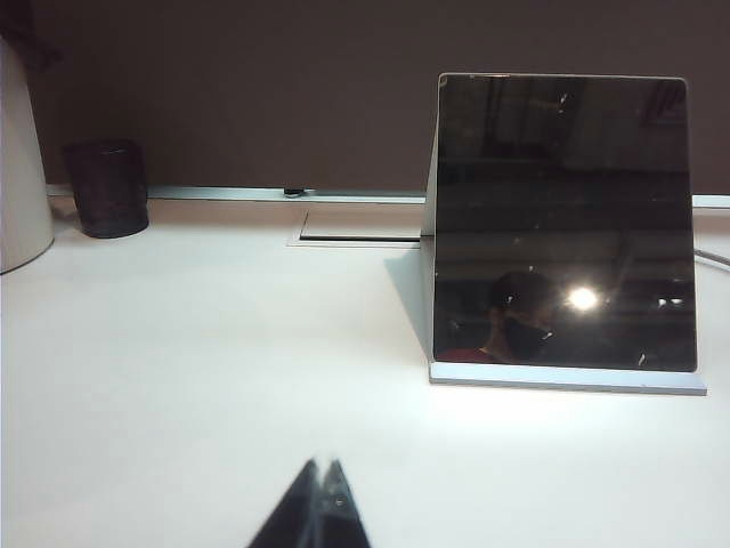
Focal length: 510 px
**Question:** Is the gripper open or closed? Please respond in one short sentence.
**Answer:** The gripper appears to be closed, as its tips are together.

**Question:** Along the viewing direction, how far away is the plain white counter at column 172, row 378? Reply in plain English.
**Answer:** Approximately 37.6 cm.

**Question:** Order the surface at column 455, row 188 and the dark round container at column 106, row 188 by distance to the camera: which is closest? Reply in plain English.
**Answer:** The surface at column 455, row 188.

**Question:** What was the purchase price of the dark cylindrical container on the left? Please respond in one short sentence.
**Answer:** The price of the container cannot be determined from the photo.

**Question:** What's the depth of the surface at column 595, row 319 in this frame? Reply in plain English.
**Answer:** Roughly 39.0 cm.

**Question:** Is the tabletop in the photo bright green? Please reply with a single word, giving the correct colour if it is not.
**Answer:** White.

